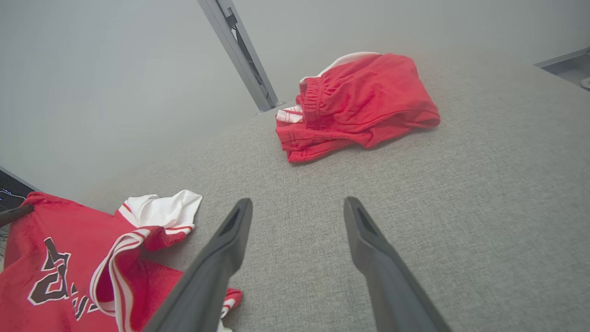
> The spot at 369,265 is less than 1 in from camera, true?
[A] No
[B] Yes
A
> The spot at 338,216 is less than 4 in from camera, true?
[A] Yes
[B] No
B
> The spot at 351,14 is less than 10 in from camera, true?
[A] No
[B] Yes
A
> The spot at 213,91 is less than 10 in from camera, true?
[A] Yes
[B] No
B
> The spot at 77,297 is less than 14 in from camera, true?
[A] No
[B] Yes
B
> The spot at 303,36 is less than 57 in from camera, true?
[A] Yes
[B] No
A
